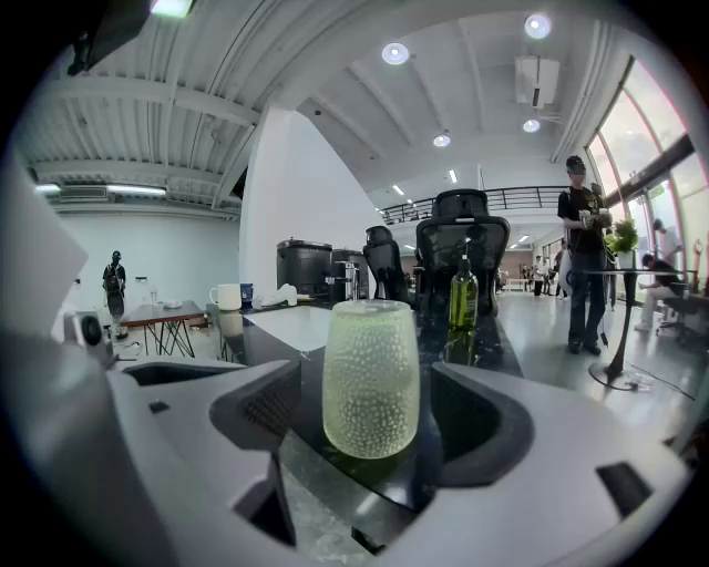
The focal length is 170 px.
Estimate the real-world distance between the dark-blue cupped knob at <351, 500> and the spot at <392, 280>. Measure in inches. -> I don't see a dark-blue cupped knob.
At what distance from the camera does the spot at <419, 284> appear? Measure in inches. -> From where the picture was taken, the spot at <419, 284> is about 48.9 inches away.
How far does the spot at <351, 278> lie from the point of view of this shot? Measure in inches. -> From the viewpoint of this photo, the spot at <351, 278> is 24.7 inches away.
